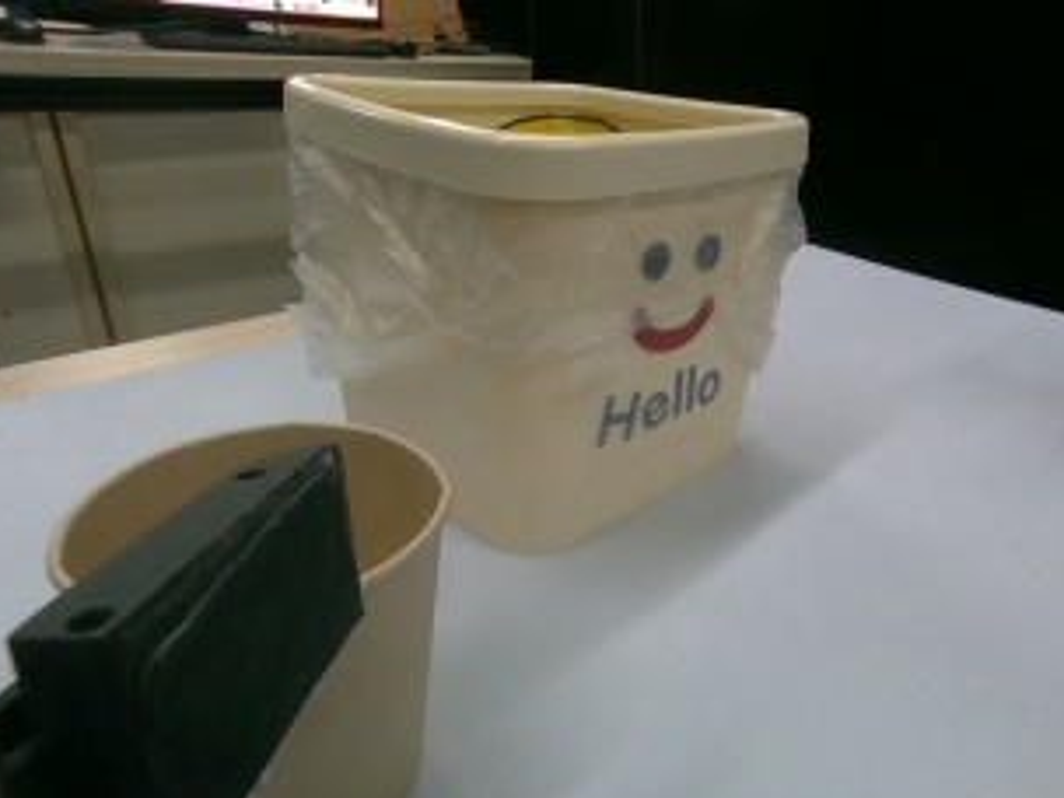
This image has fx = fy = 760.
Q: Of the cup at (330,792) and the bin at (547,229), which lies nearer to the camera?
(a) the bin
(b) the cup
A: b
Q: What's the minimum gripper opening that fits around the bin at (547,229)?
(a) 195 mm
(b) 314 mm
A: a
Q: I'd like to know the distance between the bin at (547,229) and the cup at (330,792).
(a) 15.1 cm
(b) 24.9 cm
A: a
